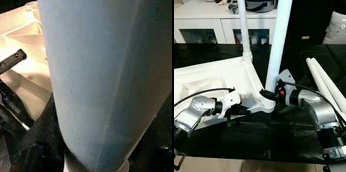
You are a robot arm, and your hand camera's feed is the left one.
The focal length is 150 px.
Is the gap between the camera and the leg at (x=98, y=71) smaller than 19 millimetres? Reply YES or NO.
NO
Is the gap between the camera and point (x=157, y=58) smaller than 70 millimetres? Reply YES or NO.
YES
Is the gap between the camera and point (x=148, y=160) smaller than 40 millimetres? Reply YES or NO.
NO
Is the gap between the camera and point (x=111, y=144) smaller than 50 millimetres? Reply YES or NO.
NO
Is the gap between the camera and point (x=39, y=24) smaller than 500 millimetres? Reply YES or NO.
YES
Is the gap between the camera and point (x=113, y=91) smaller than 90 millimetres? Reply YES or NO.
YES
